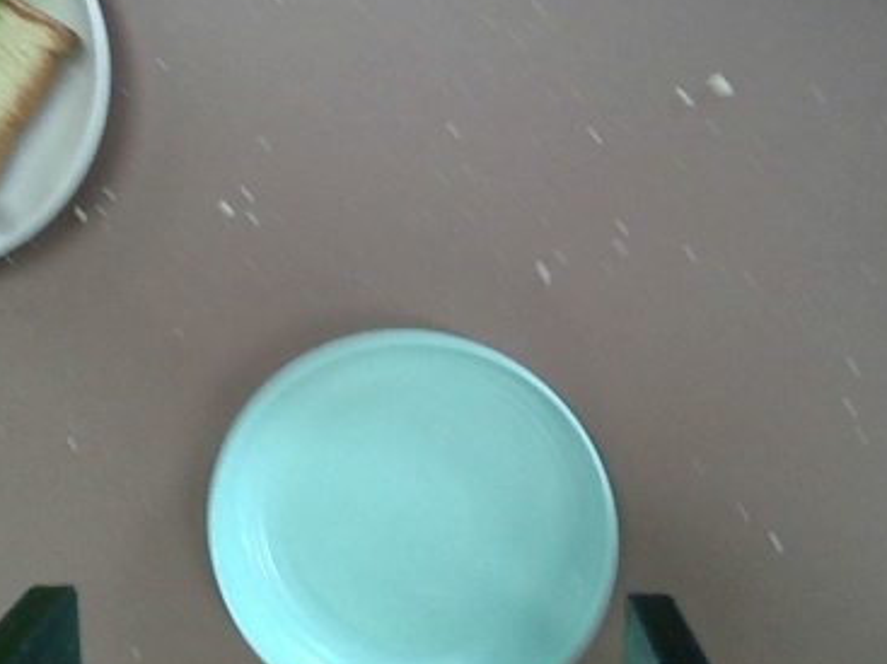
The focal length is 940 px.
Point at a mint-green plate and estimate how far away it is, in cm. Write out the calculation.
Pixel: (412, 529)
Edges: (209, 531), (617, 531)
Span in pixels = 617 − 209 = 408 px
True span ≈ 19.8 cm
Distance from the camera = focal length × true span ÷ span in pixels = 940 × 19.8 ÷ 408 = 45.6 cm
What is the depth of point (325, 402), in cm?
46.3
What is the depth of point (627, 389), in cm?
46.2
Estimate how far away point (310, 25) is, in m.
0.457
